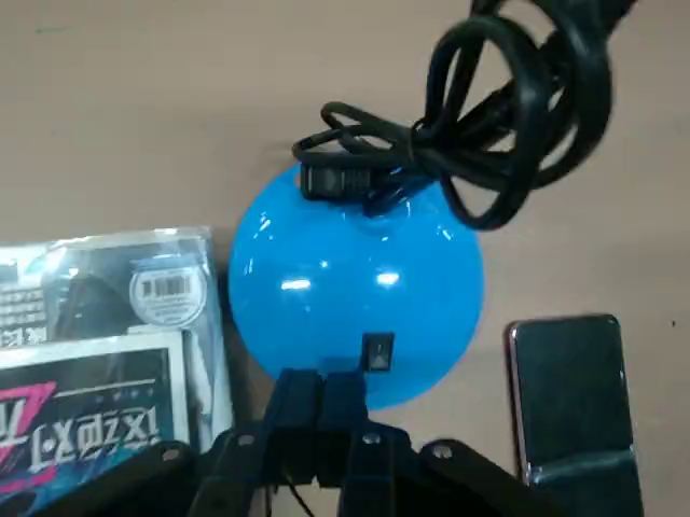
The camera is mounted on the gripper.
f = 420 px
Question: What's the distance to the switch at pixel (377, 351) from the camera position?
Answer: 19.3 cm

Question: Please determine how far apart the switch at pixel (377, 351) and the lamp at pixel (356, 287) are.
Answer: 4.0 cm

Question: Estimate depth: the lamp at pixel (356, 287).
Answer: 21.9 cm

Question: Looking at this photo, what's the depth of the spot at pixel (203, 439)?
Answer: 19.8 cm

